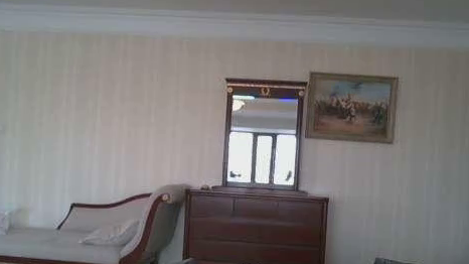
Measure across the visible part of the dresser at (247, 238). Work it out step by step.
Actual size ≈ 112.7 cm
Endpoints: (185, 235), (325, 242)
Apparent size = √((325 − 185)² + (242 − 235)²) = 140 px
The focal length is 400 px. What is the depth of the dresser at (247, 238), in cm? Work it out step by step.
Distance from the camera = focal length × actual size ÷ apparent size = 400 × 112.7 ÷ 140 = 322.0 cm
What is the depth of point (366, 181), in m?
3.617
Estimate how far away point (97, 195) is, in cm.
371.6
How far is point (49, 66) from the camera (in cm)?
372.4
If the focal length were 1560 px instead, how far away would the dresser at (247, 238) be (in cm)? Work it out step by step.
Distance from the camera = focal length × actual size ÷ apparent size = 1560 × 112.7 ÷ 140 = 1255.8 cm
